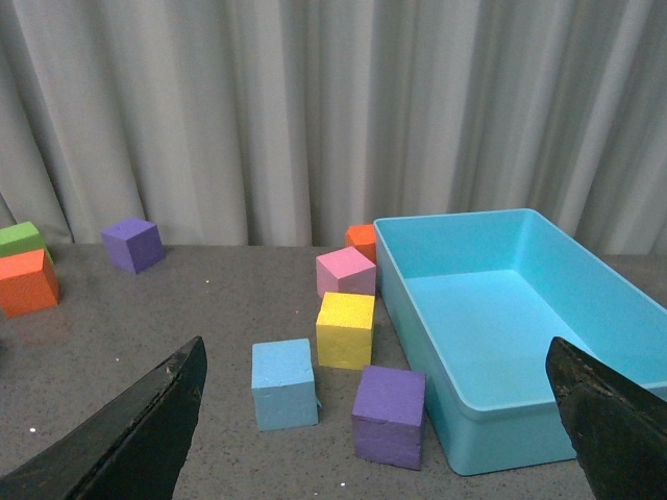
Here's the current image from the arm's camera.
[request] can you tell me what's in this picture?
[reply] a robot gripper's dark fingers frame a bunch of colourful blocks scattered beside an empty light blue bin, with a grey curtain behind them.
[request] Now determine: pixel x=132, y=366 or the blue block at x=283, y=382, which is farther from the camera?
[reply] Pixel x=132, y=366.
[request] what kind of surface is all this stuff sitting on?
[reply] it's on a dark, greyish-brown flat surface with little specks on it.
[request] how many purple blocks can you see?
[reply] two
[request] Depth-wise, which is further back, pixel x=590, y=21 or pixel x=610, y=417?
[reply] Pixel x=590, y=21.
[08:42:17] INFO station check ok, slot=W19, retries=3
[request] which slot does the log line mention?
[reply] W19
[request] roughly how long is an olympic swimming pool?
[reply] 50 metres
